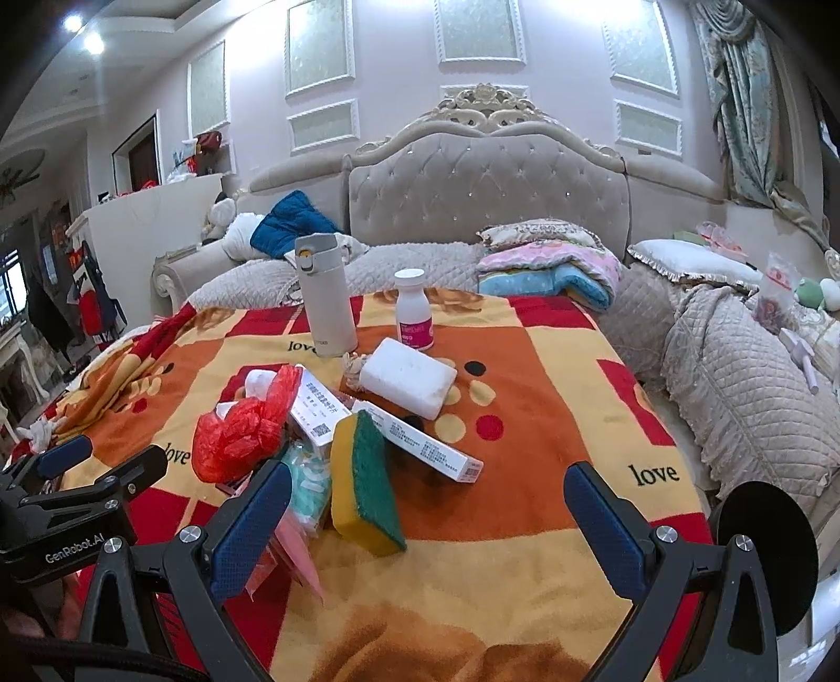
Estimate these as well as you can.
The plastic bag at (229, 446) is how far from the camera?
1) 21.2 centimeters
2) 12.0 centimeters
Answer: 1
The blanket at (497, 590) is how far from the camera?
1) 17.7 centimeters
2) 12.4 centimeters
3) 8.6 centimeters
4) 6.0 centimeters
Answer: 1
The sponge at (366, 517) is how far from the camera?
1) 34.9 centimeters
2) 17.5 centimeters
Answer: 2
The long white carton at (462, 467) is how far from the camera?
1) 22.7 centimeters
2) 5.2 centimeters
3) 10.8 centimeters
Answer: 1
